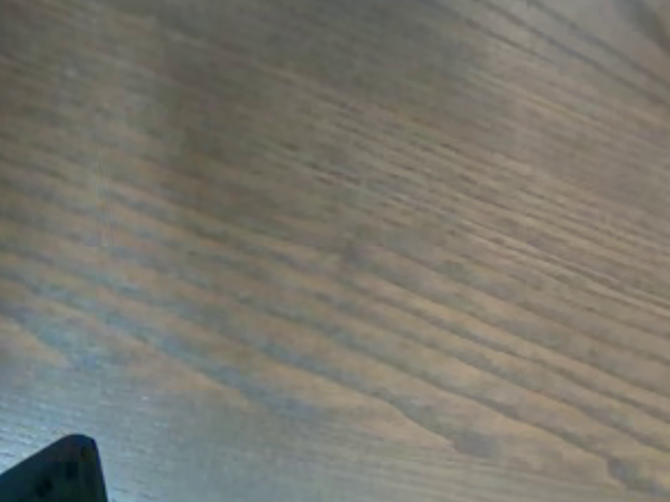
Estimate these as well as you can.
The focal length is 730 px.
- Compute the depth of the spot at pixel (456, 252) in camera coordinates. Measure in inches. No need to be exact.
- I'd estimate 13 inches.
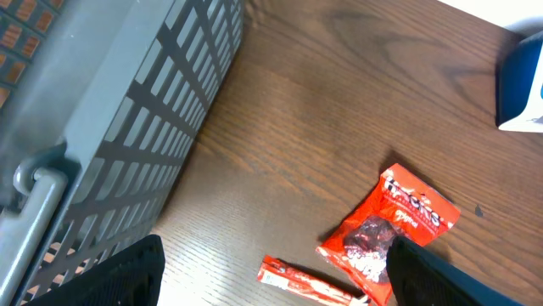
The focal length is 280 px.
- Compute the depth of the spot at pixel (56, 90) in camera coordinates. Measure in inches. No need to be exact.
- I'd estimate 15 inches.
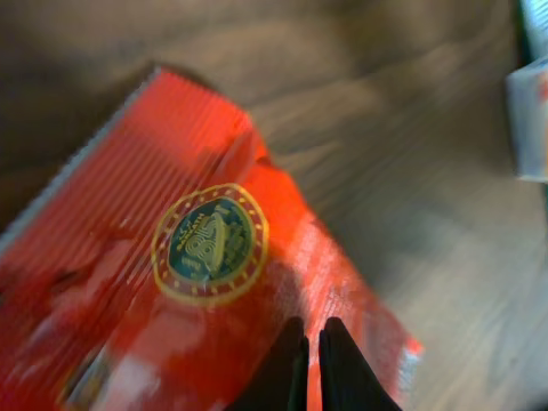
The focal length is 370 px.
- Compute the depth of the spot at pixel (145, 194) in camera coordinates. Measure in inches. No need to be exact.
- I'd estimate 4 inches.
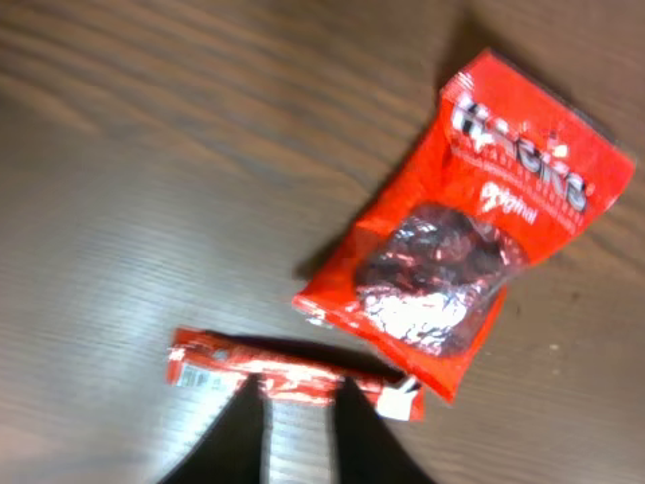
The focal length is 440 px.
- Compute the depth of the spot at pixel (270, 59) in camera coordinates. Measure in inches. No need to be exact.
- I'd estimate 9 inches.
